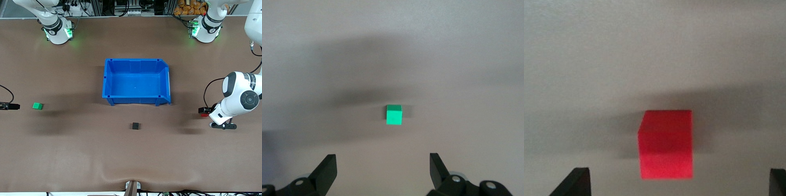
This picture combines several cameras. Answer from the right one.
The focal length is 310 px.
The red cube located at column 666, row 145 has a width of 3.4 cm.
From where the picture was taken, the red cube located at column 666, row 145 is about 18.8 cm away.
